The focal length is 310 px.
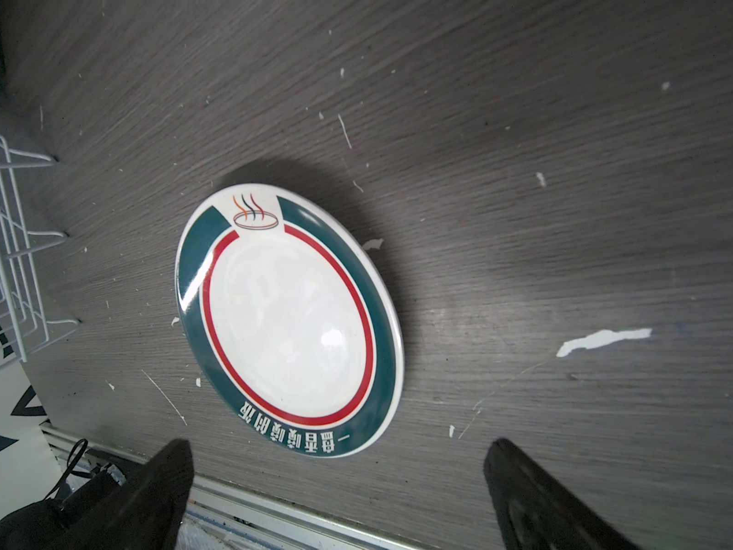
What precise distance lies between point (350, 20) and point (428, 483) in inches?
9.89

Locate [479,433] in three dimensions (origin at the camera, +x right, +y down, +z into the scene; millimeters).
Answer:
(64, 84, 179)

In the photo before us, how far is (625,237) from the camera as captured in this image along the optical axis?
12.7cm

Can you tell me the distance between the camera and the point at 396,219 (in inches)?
6.35

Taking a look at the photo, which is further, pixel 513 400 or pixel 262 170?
pixel 262 170

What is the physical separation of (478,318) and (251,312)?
0.151 meters

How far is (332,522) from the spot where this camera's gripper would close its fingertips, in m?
0.223

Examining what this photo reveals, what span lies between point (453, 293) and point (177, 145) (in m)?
0.204

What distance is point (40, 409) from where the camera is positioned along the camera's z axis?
1.859 feet

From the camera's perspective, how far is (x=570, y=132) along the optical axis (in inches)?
4.89

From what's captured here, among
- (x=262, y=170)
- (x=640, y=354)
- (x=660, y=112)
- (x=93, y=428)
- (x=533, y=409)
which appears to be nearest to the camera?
(x=660, y=112)

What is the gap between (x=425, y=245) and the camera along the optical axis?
0.523ft

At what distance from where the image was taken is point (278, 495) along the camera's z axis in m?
0.285

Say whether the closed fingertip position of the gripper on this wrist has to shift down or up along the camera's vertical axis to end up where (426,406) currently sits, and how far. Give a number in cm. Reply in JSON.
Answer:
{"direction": "down", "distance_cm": 2.3}

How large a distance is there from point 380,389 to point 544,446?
88mm

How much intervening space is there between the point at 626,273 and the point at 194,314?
0.853ft

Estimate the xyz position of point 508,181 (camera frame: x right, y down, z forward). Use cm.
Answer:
(6.0, -3.7, 13.7)

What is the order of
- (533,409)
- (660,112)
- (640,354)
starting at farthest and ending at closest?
(533,409) > (640,354) > (660,112)

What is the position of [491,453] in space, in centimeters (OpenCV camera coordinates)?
(3.8, 5.1, 9.6)

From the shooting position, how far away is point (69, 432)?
0.500 metres

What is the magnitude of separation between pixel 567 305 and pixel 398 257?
7.9 cm

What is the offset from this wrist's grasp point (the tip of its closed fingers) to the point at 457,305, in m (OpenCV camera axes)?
(0.052, -0.037, 0.067)

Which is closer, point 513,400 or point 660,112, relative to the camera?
point 660,112

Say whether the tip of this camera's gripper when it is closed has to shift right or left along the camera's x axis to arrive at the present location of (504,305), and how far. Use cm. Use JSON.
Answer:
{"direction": "right", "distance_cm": 7.2}

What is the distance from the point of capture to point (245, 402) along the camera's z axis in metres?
0.241

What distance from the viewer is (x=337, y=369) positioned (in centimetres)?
19.9
